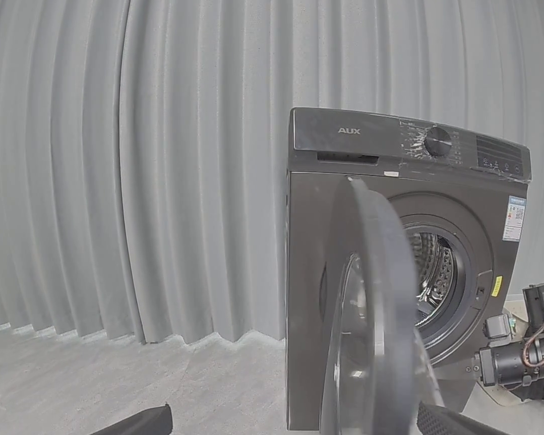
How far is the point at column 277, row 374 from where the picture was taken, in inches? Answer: About 35.1 in
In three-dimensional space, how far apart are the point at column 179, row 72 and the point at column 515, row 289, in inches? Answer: About 78.2 in
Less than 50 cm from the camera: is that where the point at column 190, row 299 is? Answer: No
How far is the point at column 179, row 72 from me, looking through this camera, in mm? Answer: About 1004 mm
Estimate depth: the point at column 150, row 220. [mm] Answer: About 1090 mm
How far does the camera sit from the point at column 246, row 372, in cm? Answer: About 91.0 cm
